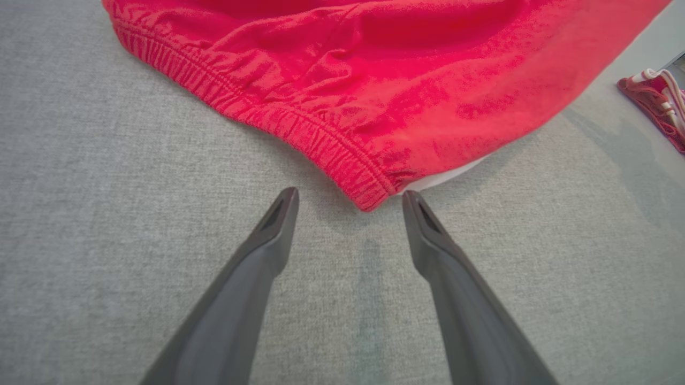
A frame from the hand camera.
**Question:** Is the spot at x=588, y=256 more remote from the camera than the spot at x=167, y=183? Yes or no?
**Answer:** Yes.

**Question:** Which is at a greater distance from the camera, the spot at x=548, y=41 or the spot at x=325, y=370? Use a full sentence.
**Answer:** In this photo, of the spot at x=548, y=41 and the spot at x=325, y=370, the more distant one is the spot at x=548, y=41.

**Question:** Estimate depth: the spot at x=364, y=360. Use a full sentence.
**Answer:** The spot at x=364, y=360 is at a depth of 10 cm.

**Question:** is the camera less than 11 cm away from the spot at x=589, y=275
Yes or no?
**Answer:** No.

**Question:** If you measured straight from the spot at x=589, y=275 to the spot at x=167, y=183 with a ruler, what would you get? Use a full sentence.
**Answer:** Between the spot at x=589, y=275 and the spot at x=167, y=183, the distance is 23 cm.

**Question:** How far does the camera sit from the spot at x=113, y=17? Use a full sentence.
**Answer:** The camera is separated from the spot at x=113, y=17 by 13 cm.

